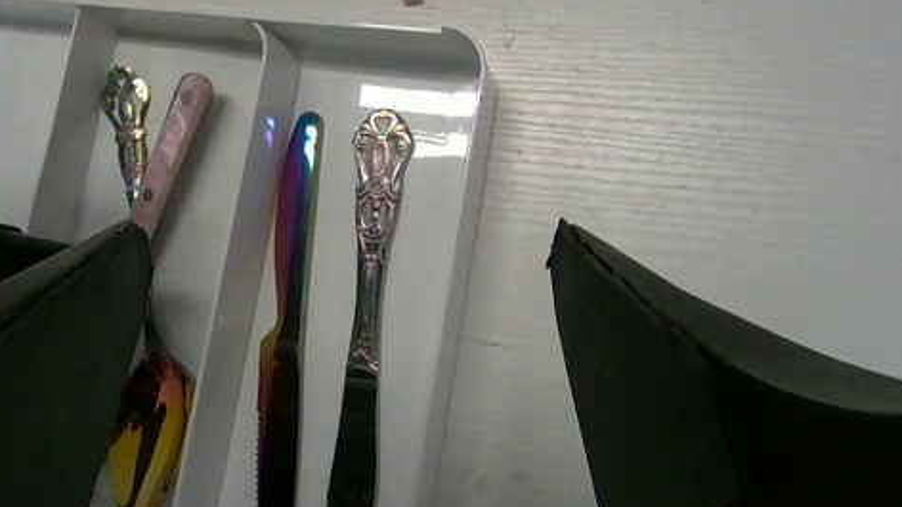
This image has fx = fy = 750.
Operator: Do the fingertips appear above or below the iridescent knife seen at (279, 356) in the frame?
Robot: above
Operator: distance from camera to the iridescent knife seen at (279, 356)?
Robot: 12.8 inches
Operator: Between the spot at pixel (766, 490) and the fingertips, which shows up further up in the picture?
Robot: the fingertips
